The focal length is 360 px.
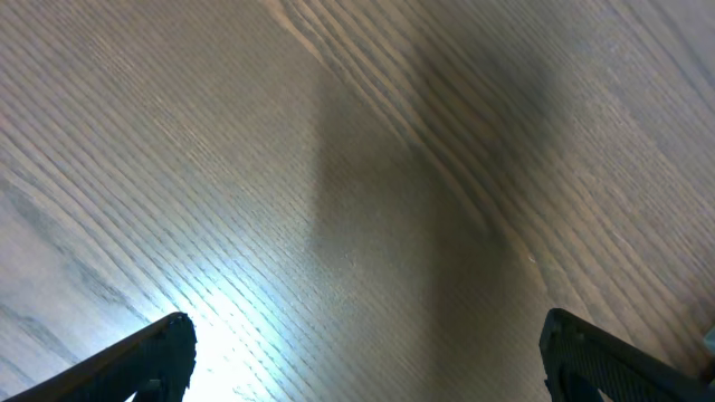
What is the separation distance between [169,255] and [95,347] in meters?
0.07

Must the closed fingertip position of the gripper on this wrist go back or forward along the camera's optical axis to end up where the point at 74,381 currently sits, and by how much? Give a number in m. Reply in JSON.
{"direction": "back", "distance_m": 0.033}

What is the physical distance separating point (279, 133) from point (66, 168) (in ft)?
0.42

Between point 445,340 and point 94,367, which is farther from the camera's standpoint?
point 445,340

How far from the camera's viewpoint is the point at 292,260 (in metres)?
0.23

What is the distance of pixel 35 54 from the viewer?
0.22 meters

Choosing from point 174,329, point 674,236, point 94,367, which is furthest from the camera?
point 674,236

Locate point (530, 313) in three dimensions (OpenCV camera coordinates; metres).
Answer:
(0.118, 0.077, 0.250)

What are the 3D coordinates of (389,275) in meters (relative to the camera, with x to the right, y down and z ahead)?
(0.019, 0.048, 0.238)

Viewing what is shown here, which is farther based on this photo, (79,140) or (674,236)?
(674,236)

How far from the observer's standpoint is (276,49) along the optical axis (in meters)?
0.24

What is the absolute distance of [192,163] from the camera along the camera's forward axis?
8.88 inches

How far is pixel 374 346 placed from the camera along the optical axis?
0.769ft

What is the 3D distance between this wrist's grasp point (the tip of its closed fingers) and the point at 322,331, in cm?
14.6

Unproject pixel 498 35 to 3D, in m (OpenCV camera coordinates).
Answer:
(0.100, -0.120, 0.259)

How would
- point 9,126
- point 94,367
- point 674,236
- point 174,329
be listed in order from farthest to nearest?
point 674,236 > point 9,126 > point 174,329 > point 94,367

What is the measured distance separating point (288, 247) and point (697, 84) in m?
0.33

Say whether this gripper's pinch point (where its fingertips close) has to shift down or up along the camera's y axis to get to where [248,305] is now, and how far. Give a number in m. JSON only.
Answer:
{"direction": "down", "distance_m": 0.031}

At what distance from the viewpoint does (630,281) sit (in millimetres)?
262

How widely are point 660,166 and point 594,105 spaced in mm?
70

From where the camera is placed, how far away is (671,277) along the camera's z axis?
0.877ft

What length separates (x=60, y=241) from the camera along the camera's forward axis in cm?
21.3

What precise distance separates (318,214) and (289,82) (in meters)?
0.09

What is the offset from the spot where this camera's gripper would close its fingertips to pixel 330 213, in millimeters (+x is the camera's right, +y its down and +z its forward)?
(-18, -26, 140)

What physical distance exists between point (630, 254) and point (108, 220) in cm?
35.5

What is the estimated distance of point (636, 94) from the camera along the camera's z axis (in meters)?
0.27

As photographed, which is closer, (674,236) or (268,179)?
(268,179)
